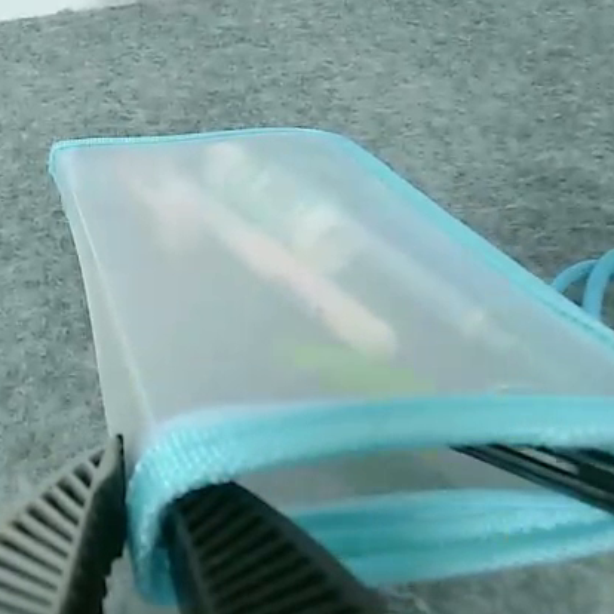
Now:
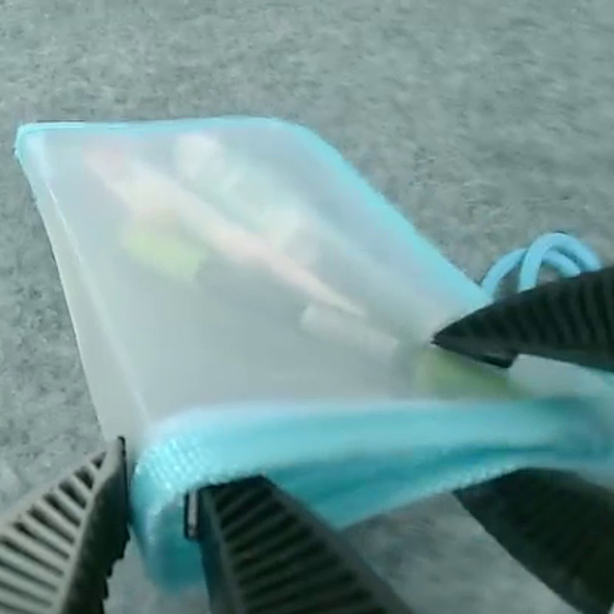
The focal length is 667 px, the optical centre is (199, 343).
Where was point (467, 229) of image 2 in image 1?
[512, 250]
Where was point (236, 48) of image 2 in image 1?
[270, 74]
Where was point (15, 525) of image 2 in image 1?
on the gripper
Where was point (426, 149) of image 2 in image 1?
[465, 173]
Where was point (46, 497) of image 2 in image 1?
on the gripper
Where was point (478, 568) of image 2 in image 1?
[531, 604]
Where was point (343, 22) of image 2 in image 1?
[377, 52]
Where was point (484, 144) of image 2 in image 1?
[524, 169]
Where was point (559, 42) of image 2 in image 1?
[598, 73]
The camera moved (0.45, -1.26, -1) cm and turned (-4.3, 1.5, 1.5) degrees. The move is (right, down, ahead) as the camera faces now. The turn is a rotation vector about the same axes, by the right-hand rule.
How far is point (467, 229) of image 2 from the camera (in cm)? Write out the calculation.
In image 1: (512, 250)
Lens distortion: small
Without the rotation = (512, 250) rotated by (4.3, -1.5, -1.5) degrees = (492, 192)
Shift in y = 192 - 229 = -37 px
Pixels from centre = 192 - 343 = -151 px
Depth = (focal length × move down - pixels from centre × move ahead) / shift = (667 × (-1.26) - (-151) × (-1)) / (-37) = (-840.42 - 151) / (-37) = -991.42 / (-37) = 26.8 cm
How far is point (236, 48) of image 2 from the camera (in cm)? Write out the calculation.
In image 1: (270, 74)
Lens distortion: small
Without the rotation = (270, 74) rotated by (4.3, -1.5, -1.5) degrees = (247, 13)
Shift in y = 13 - 48 = -35 px
Pixels from centre = 13 - 343 = -330 px
Depth = (focal length × move down - pixels from centre × move ahead) / shift = (667 × (-1.26) - (-330) × (-1)) / (-35) = (-840.42 - 330) / (-35) = -1170.42 / (-35) = 33.4 cm
